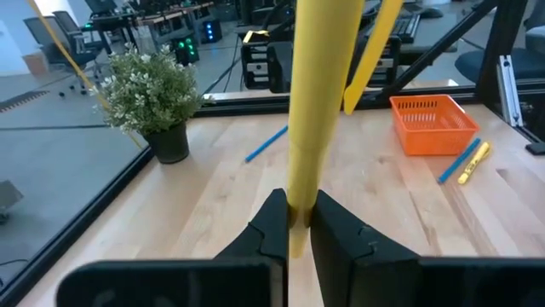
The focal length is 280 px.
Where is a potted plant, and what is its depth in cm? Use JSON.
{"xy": [148, 90], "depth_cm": 43.7}
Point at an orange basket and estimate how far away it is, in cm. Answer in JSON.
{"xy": [436, 110], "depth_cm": 56.7}
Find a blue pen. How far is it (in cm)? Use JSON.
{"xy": [444, 177], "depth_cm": 42.2}
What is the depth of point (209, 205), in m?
0.438
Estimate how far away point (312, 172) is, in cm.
7.8
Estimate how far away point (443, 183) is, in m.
0.417
